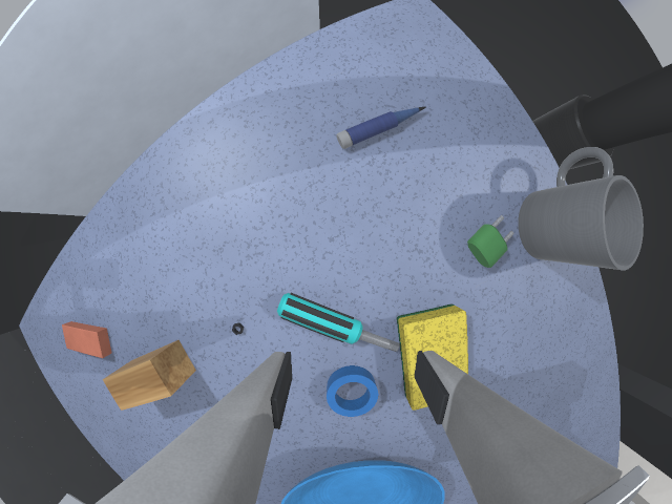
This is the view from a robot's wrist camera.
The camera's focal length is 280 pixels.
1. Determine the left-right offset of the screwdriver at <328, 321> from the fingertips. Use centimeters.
The arm's lateral step to align the jaws with the screwdriver at <328, 321> is 1.4 centimeters left.
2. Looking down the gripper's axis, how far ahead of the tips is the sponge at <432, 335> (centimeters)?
The along-axis distance from the fingertips to the sponge at <432, 335> works out to 10.1 centimeters.
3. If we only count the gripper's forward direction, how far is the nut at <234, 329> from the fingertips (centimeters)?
The approach-axis offset between the TCP and the nut at <234, 329> is 12.5 centimeters.
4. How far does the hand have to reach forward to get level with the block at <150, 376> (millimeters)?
The gripper's remaining advance to be level with the block at <150, 376> is 70 millimeters.
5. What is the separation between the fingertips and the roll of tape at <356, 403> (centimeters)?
The roll of tape at <356, 403> sits 16.1 centimeters from the gripper's fingertips.
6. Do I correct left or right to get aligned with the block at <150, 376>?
Measured against the claw, the block at <150, 376> lies left.
